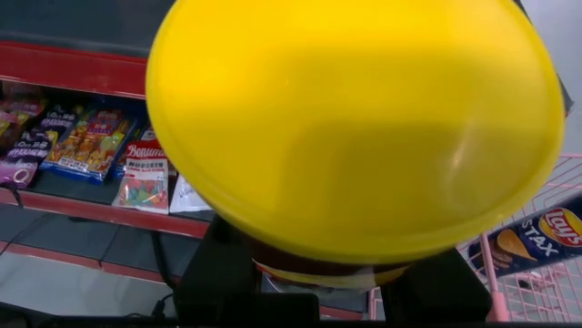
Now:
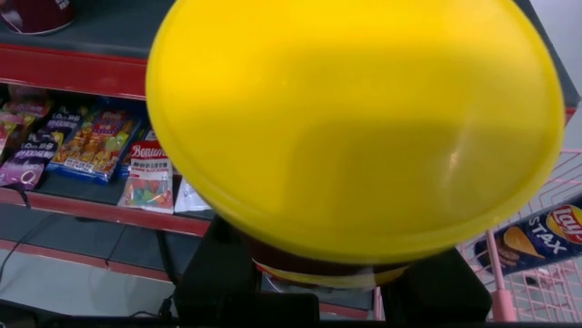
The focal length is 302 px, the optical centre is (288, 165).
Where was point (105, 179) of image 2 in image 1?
[99, 178]
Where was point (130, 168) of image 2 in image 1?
[125, 167]
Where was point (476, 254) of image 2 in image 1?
[470, 256]
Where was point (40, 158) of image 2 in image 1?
[34, 156]
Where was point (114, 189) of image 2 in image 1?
[108, 188]
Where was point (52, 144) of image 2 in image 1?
[46, 143]
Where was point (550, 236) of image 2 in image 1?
[542, 239]
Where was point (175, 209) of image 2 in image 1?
[170, 209]
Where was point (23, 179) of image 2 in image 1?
[15, 177]
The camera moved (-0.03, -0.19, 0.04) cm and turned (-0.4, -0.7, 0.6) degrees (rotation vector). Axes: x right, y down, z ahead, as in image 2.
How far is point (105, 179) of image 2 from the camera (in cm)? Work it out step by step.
In image 1: (99, 178)
Lens distortion: small
With the camera's turn undone = (99, 178) rotated by (0.4, 0.7, -0.6) degrees = (104, 178)
Shift in x = 104 - 105 = -1 px, too small to triangulate
Depth ≈ 68.3 cm
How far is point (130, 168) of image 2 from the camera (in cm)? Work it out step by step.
In image 1: (125, 167)
Lens distortion: small
With the camera's turn undone = (125, 167) rotated by (0.4, 0.7, -0.6) degrees = (130, 167)
Shift in y = 167 - 168 = -1 px, too small to triangulate
Depth ≈ 69.1 cm
